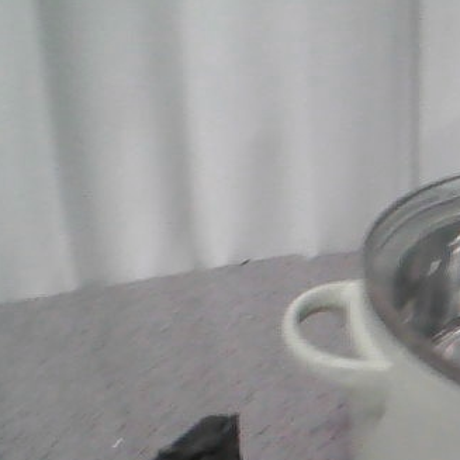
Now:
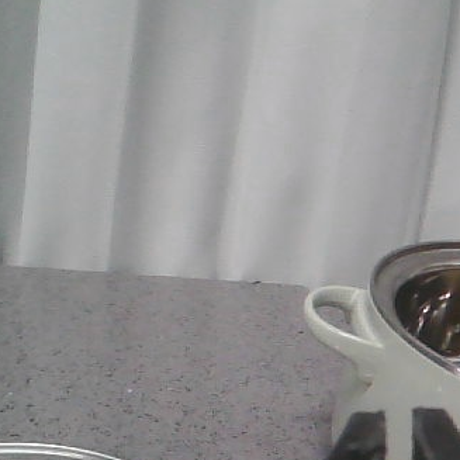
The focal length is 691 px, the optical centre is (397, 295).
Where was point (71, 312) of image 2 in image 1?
[39, 354]
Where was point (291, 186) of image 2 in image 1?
[254, 146]
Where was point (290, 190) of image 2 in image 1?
[254, 152]
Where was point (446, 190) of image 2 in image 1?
[436, 107]
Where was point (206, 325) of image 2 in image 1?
[194, 333]
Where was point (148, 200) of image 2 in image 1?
[95, 201]
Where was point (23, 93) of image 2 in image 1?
out of view
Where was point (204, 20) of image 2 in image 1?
out of view
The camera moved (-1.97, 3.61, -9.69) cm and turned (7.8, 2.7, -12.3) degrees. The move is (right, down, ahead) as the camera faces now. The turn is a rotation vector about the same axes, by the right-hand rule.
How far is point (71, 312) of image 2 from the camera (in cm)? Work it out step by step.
Match in image 1: (39, 354)
Lens distortion: small
Corrected for the turn = (39, 354) rotated by (-7.8, -2.7, 12.3) degrees = (-23, 367)
Parallax in x = -23 - 71 = -94 px
Pixels from centre = -23 - 397 = -420 px
Depth = (focal length * move right - pixels from centre * move ahead) / parallax = (691 * (-1.97) - (-420) * (-9.69)) / (-94) = (-1361.27 - 4069.8) / (-94) = -5431.07 / (-94) = 57.8 cm
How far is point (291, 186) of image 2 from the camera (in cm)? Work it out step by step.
Match in image 1: (254, 146)
Lens distortion: small
Corrected for the turn = (254, 146) rotated by (-7.8, -2.7, 12.3) degrees = (248, 211)
Parallax in x = 248 - 291 = -43 px
Pixels from centre = 248 - 397 = -149 px
Depth = (focal length * move right - pixels from centre * move ahead) / parallax = (691 * (-1.97) - (-149) * (-9.69)) / (-43) = (-1361.27 - 1443.81) / (-43) = -2805.08 / (-43) = 65.2 cm
